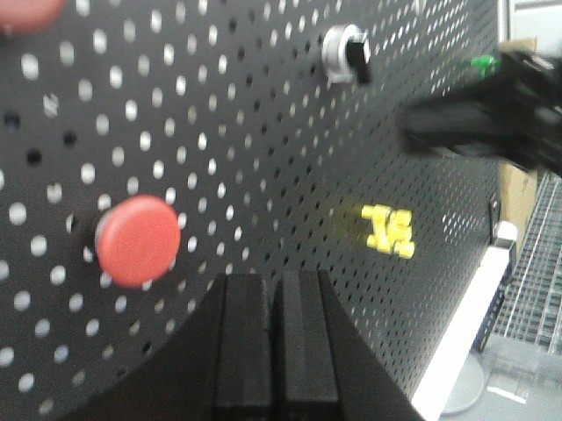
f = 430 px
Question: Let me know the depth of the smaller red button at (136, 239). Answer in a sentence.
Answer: It's about 19.7 cm away.

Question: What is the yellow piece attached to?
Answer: It is on the dark panel full of small holes.

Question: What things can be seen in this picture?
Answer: Perforated dark panel, red round pieces, yellow piece, silver knob-like part, green piece, dark gripper fingers

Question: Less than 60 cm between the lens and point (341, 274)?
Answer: yes

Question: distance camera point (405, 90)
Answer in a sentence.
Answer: It's about 43.3 cm away.

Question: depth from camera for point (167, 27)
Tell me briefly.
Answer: Maybe 21.5 cm.

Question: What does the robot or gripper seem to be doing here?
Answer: It seems to be working at an upright board with parts mounted on it, though the exact task isn't clear.

